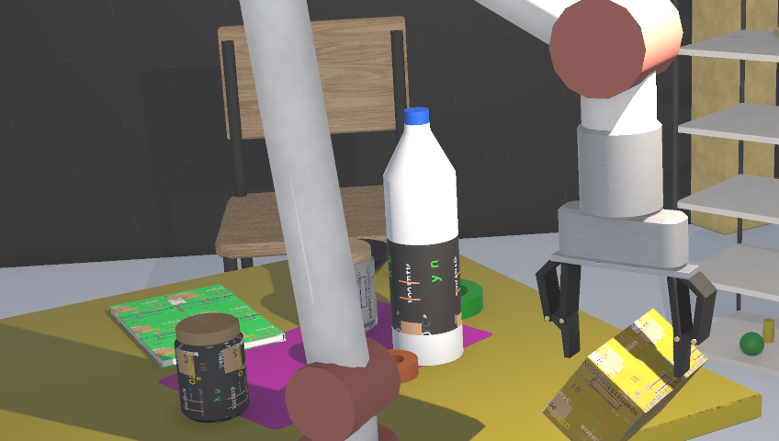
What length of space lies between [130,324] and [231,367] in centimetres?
35.7

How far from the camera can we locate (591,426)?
1.17 m

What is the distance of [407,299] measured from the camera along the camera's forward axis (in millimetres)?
1648

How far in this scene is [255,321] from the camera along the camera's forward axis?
5.981 ft

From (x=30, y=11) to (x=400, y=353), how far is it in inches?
107.95

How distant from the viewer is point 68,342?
181.6 cm

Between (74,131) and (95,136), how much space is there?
62mm

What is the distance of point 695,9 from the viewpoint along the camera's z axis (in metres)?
4.11

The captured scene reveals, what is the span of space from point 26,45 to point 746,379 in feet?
7.61

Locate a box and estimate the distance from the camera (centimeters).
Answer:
(622, 384), 114.1 centimeters

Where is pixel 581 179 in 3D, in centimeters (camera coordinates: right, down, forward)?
(16.3, -3.5, 115.0)

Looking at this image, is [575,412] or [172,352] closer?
[575,412]

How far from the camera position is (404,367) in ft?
5.30

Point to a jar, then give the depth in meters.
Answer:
(211, 367), 1.513 meters

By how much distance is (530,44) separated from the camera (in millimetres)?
4136

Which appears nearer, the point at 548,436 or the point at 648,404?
the point at 648,404

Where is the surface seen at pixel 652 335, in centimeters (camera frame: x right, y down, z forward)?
(23.6, 10.3, 121.6)

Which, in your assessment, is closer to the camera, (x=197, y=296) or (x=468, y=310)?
(x=468, y=310)

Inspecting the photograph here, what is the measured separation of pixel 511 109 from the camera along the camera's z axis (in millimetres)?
4189
